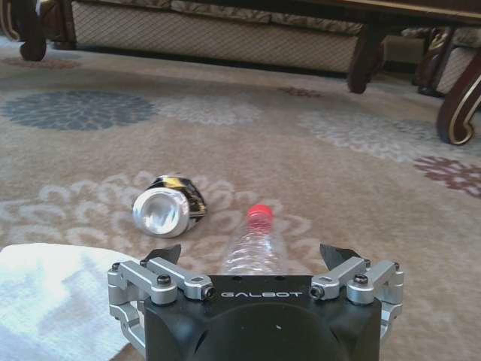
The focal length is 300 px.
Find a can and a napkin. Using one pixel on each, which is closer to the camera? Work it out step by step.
Can: pixel (166, 210), depth ≈ 34.7 cm
Napkin: pixel (53, 293), depth ≈ 24.1 cm
Compare the depths: 24.1 < 34.7
Answer: napkin
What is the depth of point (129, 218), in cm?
38.3
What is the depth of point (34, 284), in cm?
24.6
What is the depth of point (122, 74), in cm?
123.4
